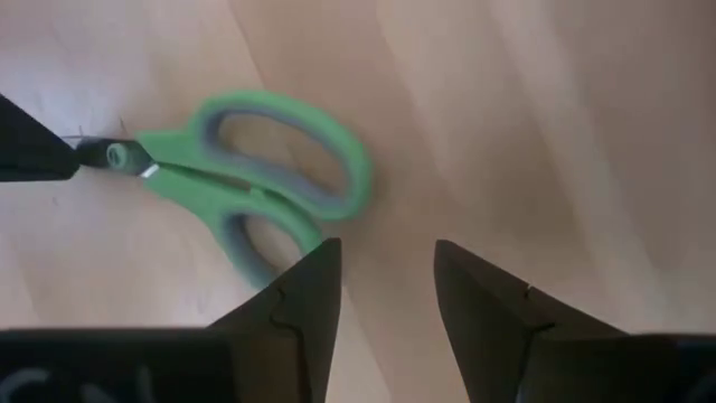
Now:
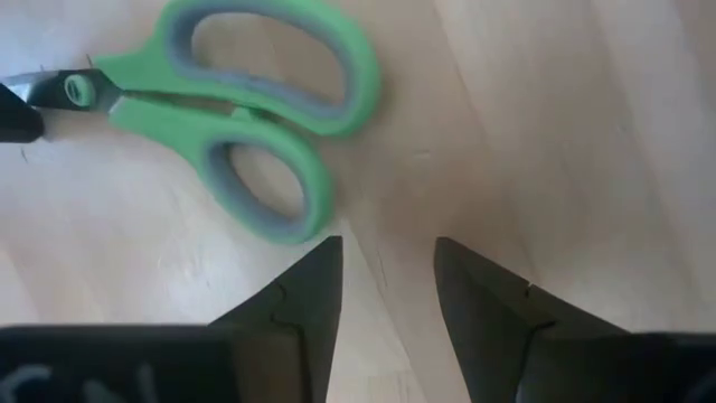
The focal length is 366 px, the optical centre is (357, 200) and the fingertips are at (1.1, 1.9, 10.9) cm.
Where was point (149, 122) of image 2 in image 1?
[175, 190]
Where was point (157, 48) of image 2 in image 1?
[190, 134]
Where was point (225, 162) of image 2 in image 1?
[240, 231]
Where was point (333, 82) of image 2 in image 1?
[334, 177]
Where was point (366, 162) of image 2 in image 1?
[362, 240]
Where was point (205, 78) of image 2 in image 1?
[227, 162]
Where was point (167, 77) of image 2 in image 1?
[195, 157]
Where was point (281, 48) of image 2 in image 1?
[291, 146]
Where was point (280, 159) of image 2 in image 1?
[287, 233]
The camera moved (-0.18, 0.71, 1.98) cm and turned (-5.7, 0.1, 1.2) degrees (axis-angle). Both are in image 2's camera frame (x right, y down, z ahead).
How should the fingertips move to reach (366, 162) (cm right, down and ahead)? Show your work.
In image 1: (362, 240)
Lens distortion: too large to triangulate
Estimated depth ≈ 11.1 cm
Right of the camera = (x - centre x) × depth / focal length = (366 - 357) × 11.1 / 366 = 0.3 cm
Down from the camera = (y - centre y) × depth / focal length = (162 - 200) × 11.1 / 366 = -1.2 cm
From the fingertips = (right, down, depth) - fingertips = (0.3, -1.2, 11.1) - (1.1, 1.9, 10.9) = (-0.8, -3.1, 0.2) cm
Is that point where the fingertips would close? no
